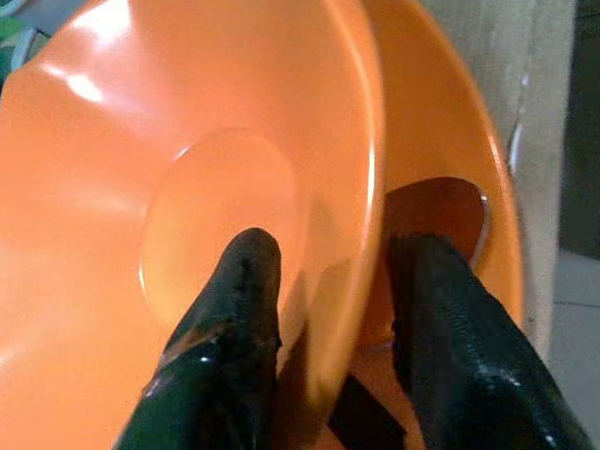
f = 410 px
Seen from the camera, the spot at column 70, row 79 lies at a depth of 183 mm.
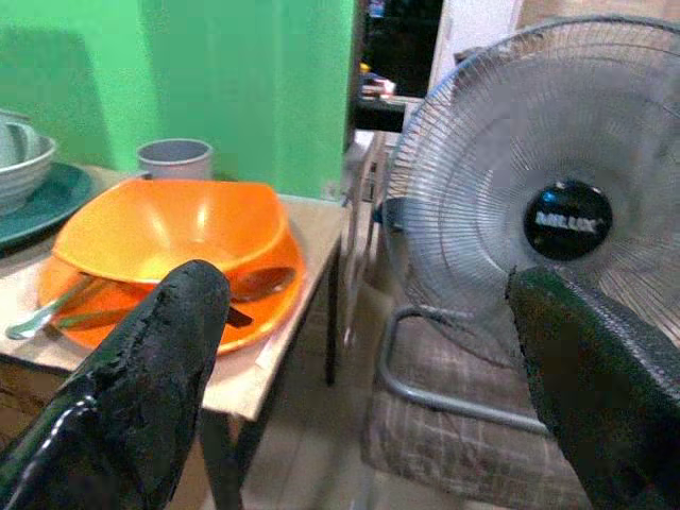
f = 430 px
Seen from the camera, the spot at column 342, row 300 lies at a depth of 937 mm.
